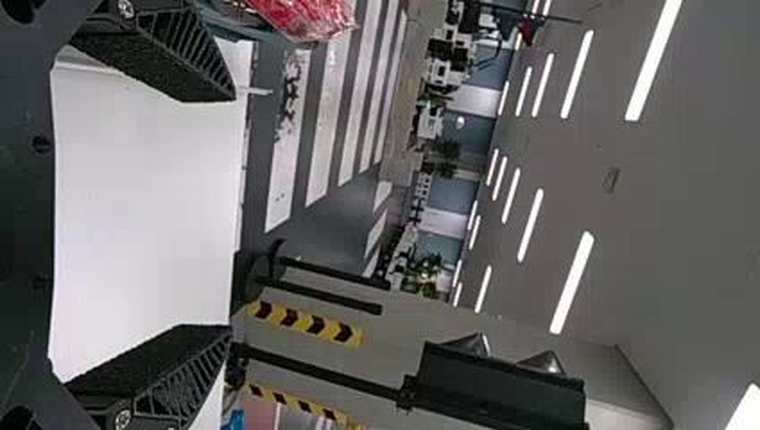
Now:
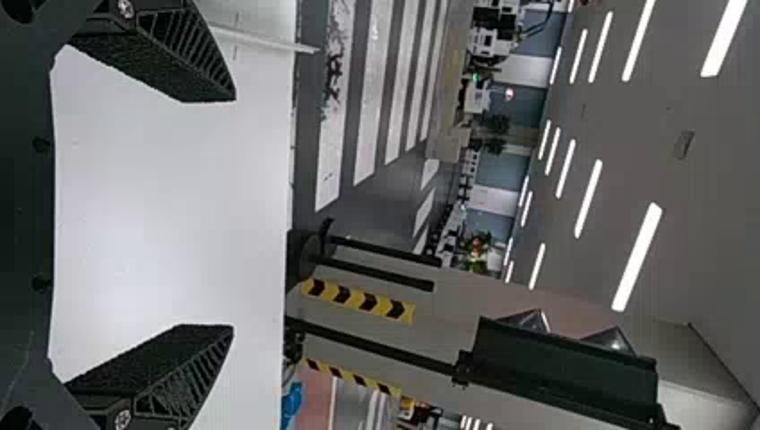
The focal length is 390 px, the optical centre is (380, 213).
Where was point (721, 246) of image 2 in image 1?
[642, 273]
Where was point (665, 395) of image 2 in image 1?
[594, 413]
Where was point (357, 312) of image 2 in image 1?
[304, 336]
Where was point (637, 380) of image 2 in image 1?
[567, 401]
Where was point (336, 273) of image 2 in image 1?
[284, 295]
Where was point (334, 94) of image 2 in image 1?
[289, 115]
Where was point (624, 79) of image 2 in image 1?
[563, 117]
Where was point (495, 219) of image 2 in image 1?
[445, 241]
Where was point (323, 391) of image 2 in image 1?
[266, 419]
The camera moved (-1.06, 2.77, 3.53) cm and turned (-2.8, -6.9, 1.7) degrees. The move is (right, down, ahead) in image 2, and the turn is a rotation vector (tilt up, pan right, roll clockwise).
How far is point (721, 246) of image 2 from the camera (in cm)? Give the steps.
In image 1: (642, 273)
Lens distortion: small
Corrected for the turn = (642, 273) rotated by (2.8, 6.9, -1.7) degrees = (716, 249)
Shift in x = 716 - 721 = -5 px, too small to triangulate
Estimated depth ≈ 263.5 cm
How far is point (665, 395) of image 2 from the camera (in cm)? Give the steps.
In image 1: (594, 413)
Lens distortion: small
Corrected for the turn = (594, 413) rotated by (2.8, 6.9, -1.7) degrees = (660, 397)
Shift in x = 660 - 665 = -5 px, too small to triangulate
Estimated depth ≈ 218.0 cm
